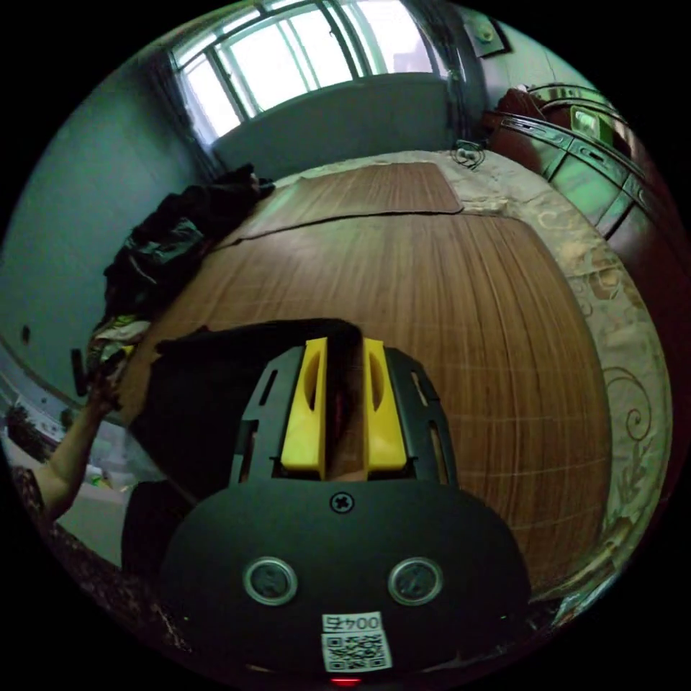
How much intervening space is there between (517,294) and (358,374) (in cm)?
28.5

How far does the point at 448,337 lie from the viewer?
24.6 centimetres

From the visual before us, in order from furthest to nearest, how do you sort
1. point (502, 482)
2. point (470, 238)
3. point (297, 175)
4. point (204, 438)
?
point (297, 175) > point (470, 238) > point (204, 438) > point (502, 482)

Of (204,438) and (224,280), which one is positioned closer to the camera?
(204,438)

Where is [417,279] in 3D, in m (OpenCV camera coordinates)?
(0.115, -0.117, 0.308)

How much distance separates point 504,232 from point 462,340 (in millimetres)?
328

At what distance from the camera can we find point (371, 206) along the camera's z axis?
0.468 m

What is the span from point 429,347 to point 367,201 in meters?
0.497

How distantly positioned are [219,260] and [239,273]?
0.684 ft

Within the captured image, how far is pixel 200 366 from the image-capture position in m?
0.335

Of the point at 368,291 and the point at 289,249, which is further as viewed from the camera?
the point at 289,249

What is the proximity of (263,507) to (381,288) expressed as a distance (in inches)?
12.66

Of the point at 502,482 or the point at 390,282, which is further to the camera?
the point at 390,282

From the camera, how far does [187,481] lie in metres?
0.216

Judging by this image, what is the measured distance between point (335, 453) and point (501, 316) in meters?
0.292

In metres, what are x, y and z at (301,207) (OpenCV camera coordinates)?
(-0.160, -0.500, 0.591)

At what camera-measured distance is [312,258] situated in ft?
1.343

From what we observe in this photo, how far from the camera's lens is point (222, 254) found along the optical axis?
23.49 inches

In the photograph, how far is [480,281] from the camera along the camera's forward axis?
0.900 feet

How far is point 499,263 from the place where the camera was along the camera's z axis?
0.924ft

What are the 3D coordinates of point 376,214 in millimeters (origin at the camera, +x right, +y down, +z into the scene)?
(75, -346, 443)

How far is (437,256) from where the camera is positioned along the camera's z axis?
32.3 centimetres

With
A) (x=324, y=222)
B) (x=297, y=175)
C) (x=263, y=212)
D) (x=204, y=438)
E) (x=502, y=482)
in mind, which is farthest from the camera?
(x=297, y=175)
